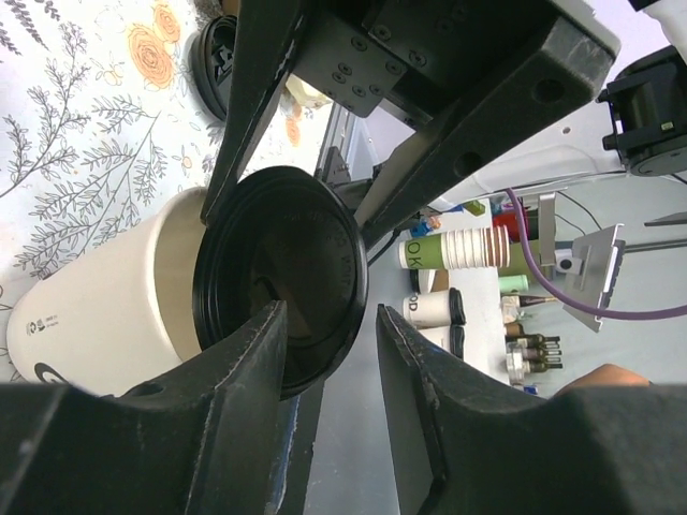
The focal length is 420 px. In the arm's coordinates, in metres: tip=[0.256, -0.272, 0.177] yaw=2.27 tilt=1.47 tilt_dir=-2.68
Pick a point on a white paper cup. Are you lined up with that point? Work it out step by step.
White paper cup: at (105, 324)
Where the gripper would land, going straight down: (331, 312)
Error right in the image ≈ -0.030 m
Error up in the image ≈ -0.005 m
Image right, in the arm's axes = (cos(yaw), sin(yaw)) = (cos(2.27), sin(2.27)) = (-0.644, 0.765)
Image up, in the arm's axes = (-sin(yaw), cos(yaw)) = (-0.765, -0.644)
Move = error right * image right + error up * image up = -0.030 * (-0.644, 0.765) + (-0.005) * (-0.765, -0.644) = (0.023, -0.020) m
Target = tip + move = (0.256, -0.272) + (0.023, -0.020) = (0.279, -0.292) m
Length of the move = sqrt(0.023^2 + (-0.020)^2) = 0.030 m
Lined up (within 0.02 m)? 0.030 >= 0.02, so no
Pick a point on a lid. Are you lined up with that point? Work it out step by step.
Lid: at (282, 241)
Where the gripper would land, going straight down: (331, 312)
Error right in the image ≈ 0.000 m
Error up in the image ≈ 0.033 m
Image right, in the arm's axes = (cos(yaw), sin(yaw)) = (cos(2.27), sin(2.27)) = (-0.644, 0.765)
Image up, in the arm's axes = (-sin(yaw), cos(yaw)) = (-0.765, -0.644)
Move = error right * image right + error up * image up = 0.000 * (-0.644, 0.765) + 0.033 * (-0.765, -0.644) = (-0.025, -0.021) m
Target = tip + move = (0.256, -0.272) + (-0.025, -0.021) = (0.231, -0.293) m
Length of the move = sqrt((-0.025)^2 + (-0.021)^2) = 0.033 m
Lined up (within 0.02 m)? 0.033 >= 0.02, so no
